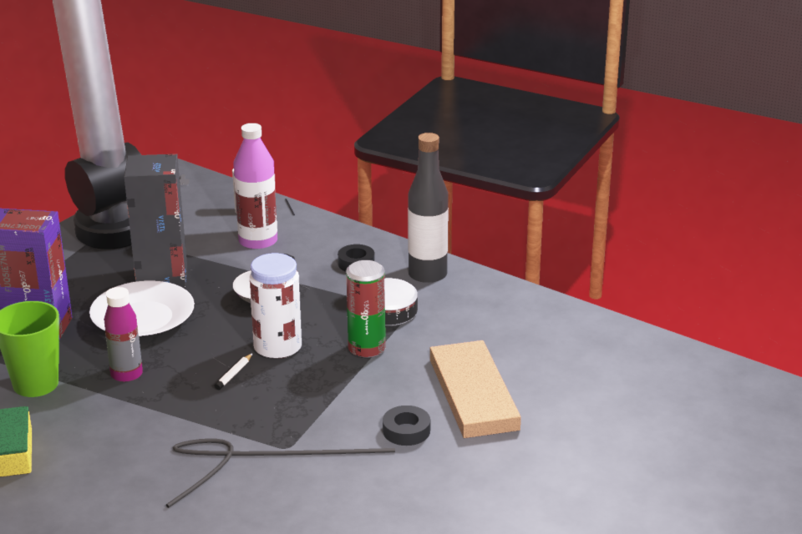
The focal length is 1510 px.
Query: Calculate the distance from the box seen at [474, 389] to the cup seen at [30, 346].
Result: Roughly 0.59 metres.
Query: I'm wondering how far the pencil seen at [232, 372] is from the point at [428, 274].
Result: Roughly 0.37 metres.
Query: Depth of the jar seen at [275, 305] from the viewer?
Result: Roughly 2.07 metres.
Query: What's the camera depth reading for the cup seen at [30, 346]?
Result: Roughly 1.99 metres.
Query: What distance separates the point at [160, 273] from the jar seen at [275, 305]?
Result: Roughly 0.27 metres.
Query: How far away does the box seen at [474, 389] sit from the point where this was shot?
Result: Roughly 2.01 metres.
